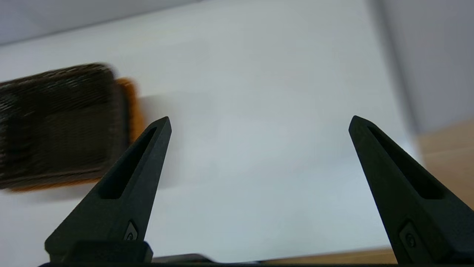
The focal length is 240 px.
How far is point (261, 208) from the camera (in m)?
0.487
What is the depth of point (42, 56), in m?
0.672
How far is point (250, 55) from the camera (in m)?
0.589
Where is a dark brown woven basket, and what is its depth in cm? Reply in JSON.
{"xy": [64, 116], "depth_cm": 56.0}
